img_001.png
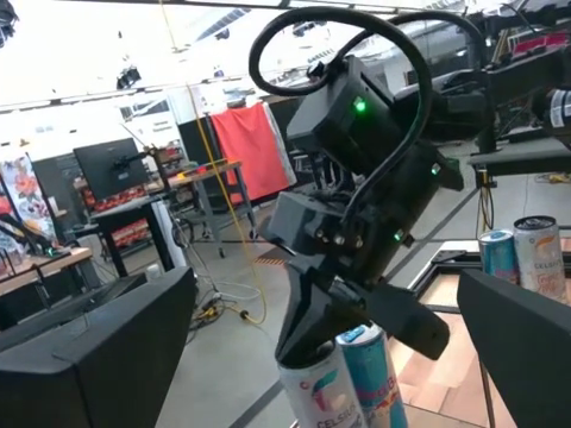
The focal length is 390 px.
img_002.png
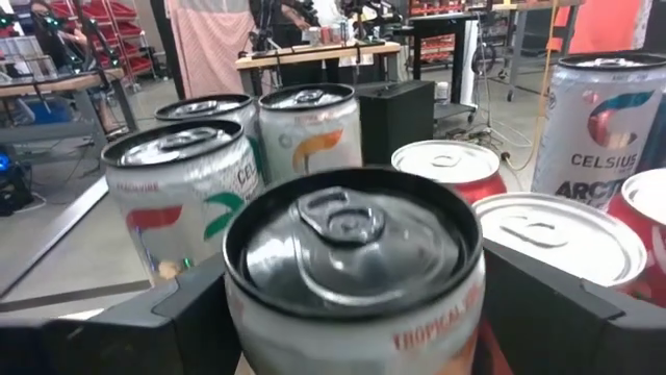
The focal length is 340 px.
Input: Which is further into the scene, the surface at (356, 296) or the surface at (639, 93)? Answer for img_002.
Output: The surface at (639, 93)
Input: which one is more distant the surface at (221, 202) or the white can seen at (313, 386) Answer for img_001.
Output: The surface at (221, 202)
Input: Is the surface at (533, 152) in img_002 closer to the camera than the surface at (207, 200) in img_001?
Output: Yes
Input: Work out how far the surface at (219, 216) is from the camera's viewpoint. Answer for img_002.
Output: 0.13 m
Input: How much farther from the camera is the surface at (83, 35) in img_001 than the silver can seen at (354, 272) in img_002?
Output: 4.35 m
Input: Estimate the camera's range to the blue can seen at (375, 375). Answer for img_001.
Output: 0.36 m
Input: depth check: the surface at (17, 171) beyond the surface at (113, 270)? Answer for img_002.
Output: Yes
